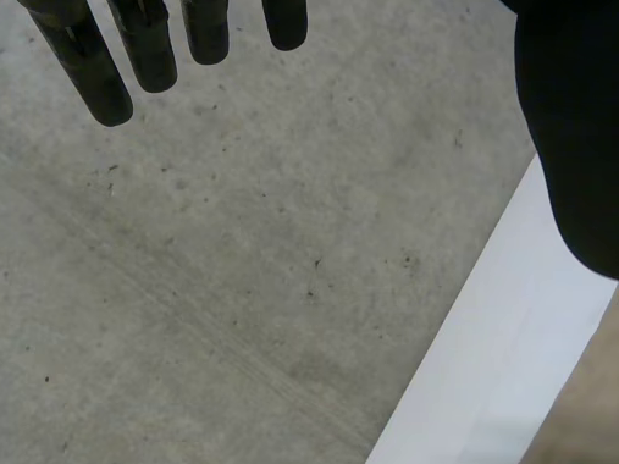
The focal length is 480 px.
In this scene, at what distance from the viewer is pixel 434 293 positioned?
1.974ft

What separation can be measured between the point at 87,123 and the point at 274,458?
0.435 metres

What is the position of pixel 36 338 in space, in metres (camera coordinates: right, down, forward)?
(-0.277, 0.108, 0.477)

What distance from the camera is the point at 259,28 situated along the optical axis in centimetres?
66.6

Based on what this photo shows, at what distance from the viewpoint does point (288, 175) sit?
605 mm

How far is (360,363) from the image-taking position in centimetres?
55.1

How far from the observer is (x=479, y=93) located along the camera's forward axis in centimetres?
72.8

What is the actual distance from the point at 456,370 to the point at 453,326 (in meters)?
0.093

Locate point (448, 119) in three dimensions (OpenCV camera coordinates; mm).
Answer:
(201, -164, 697)

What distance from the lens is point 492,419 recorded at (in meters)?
0.354

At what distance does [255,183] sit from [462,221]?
0.919 feet

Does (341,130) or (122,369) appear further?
(341,130)

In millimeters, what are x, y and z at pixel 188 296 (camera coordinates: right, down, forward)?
(-134, 71, 528)

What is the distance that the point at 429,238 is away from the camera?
0.625 meters

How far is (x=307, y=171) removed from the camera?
24.13 inches

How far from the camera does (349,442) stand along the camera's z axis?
52.1cm

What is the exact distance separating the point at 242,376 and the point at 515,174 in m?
0.476

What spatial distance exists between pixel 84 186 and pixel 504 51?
65.8 cm

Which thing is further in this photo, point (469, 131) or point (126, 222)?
point (469, 131)

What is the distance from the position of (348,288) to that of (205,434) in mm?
225
